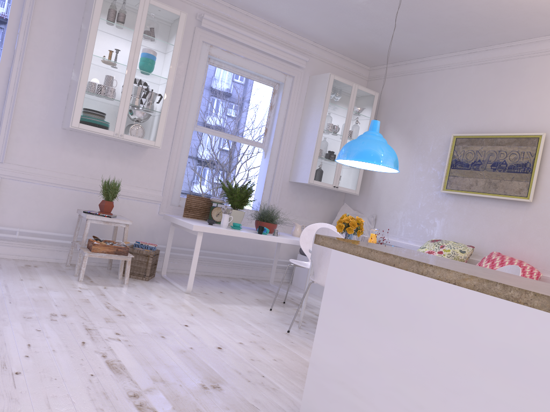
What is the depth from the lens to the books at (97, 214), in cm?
423.1
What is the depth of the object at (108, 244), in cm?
407.4
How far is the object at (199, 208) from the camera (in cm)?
490.4
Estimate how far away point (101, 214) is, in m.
4.228
